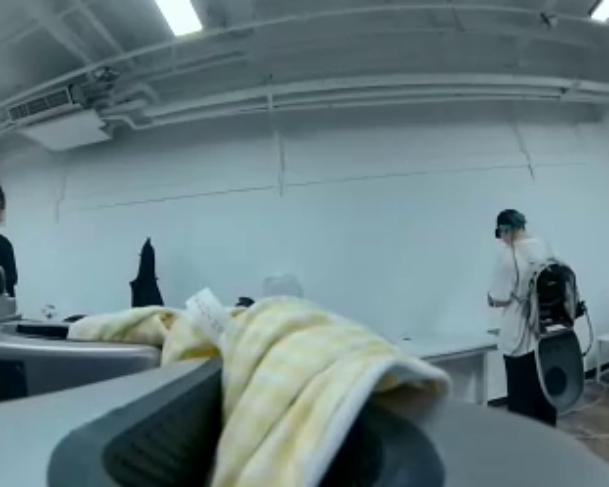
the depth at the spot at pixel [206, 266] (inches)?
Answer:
94.3 in
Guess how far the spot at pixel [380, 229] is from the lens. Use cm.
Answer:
241.0 cm
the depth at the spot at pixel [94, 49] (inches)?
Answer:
72.9 in
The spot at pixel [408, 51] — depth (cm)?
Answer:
245.8 cm
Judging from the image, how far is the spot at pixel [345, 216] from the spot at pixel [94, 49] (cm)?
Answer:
266.9 cm
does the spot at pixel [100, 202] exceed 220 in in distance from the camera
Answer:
no
